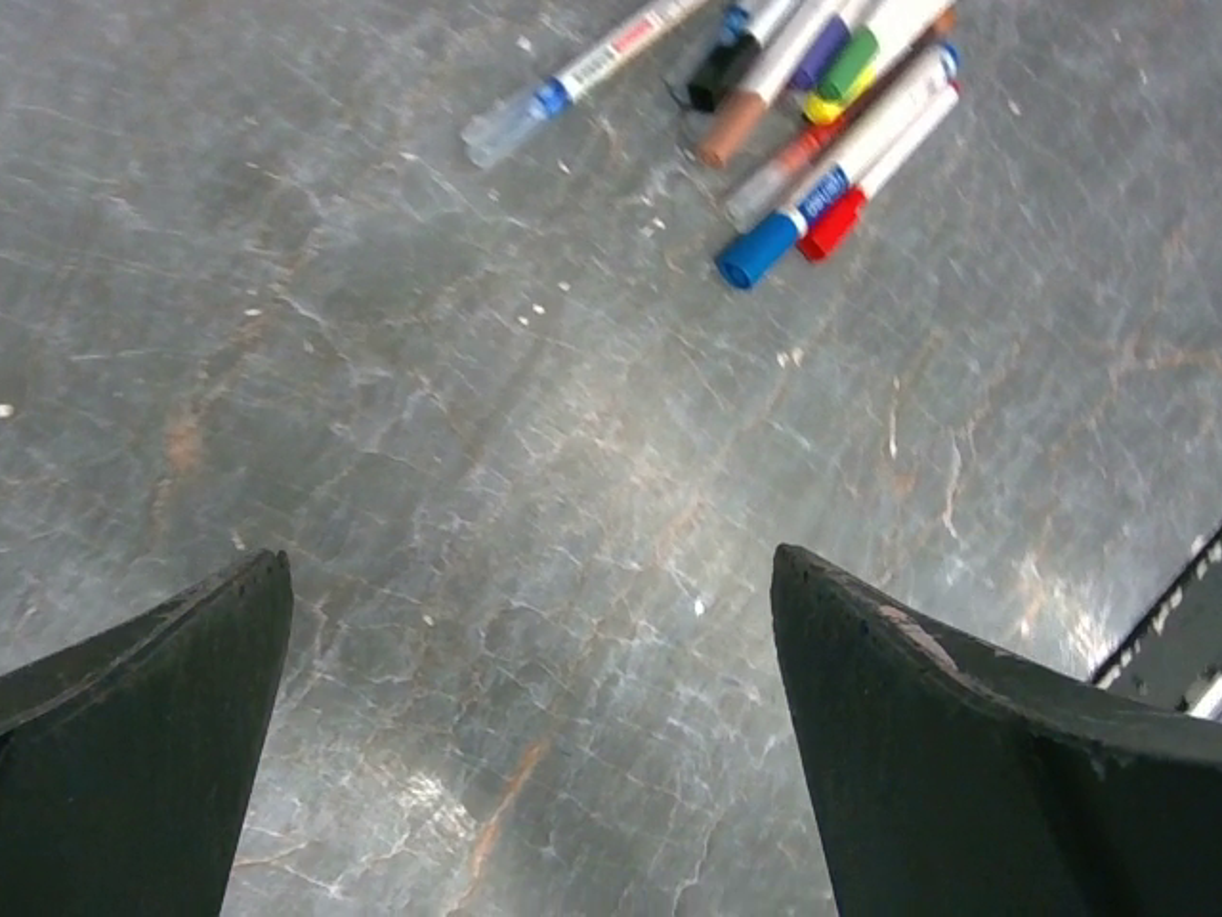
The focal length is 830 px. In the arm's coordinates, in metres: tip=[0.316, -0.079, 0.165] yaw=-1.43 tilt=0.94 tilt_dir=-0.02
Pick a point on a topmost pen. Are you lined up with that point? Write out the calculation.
Topmost pen: at (493, 134)
Going straight down, the gripper lands at: (438, 530)
Error right in the image ≈ 0.019 m
Error up in the image ≈ 0.145 m
Image right, in the arm's axes = (cos(yaw), sin(yaw)) = (cos(-1.43), sin(-1.43)) = (0.140, -0.990)
Image up, in the arm's axes = (-sin(yaw), cos(yaw)) = (0.990, 0.140)
Move = error right * image right + error up * image up = 0.019 * (0.140, -0.990) + 0.145 * (0.990, 0.140) = (0.146, 0.001) m
New position = tip + move = (0.316, -0.079) + (0.146, 0.001) = (0.462, -0.078) m
Distance to move = sqrt(0.146^2 + 0.001^2) = 0.146 m
Lined up (within 0.02 m)? 0.146 >= 0.02, so no
